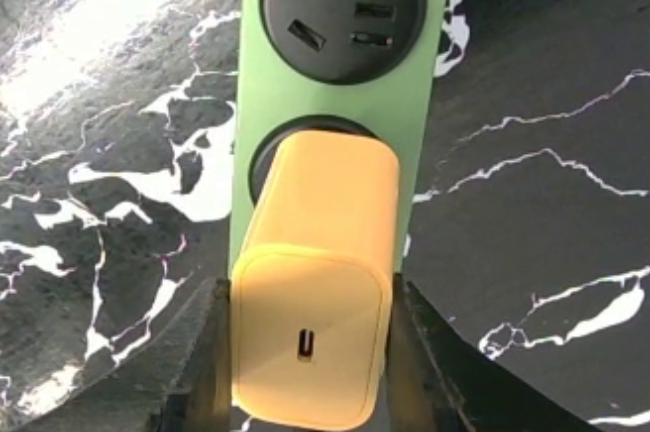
| the yellow plug at (318, 254) width estimate | 2.5 cm |
| the yellow plug at (318, 254) depth value | 12.5 cm |
| length estimate for the yellow plug at (318, 254) | 5.9 cm |
